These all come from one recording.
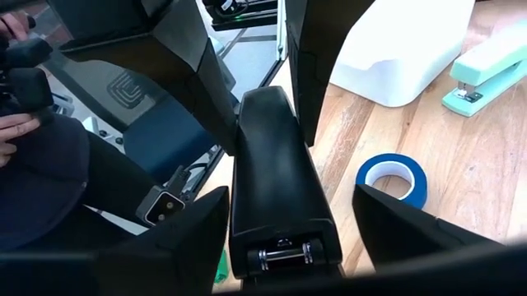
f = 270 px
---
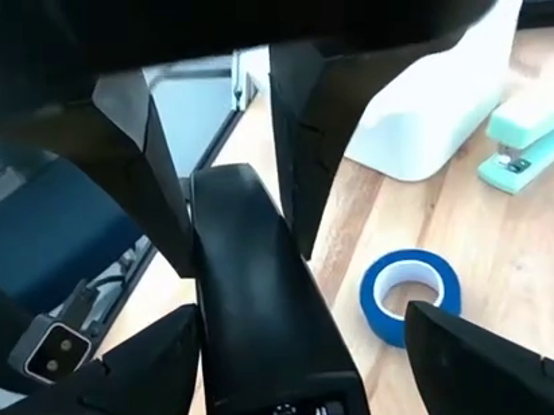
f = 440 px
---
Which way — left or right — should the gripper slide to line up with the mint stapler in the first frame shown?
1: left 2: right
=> 2
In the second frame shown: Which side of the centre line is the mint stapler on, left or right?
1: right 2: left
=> 1
